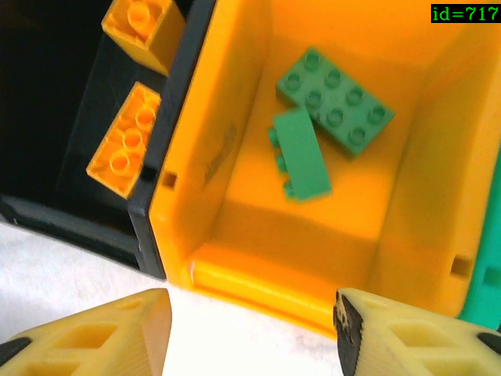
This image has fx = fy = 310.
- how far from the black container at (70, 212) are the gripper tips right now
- approximately 136 millimetres
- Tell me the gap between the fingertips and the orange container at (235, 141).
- approximately 111 millimetres
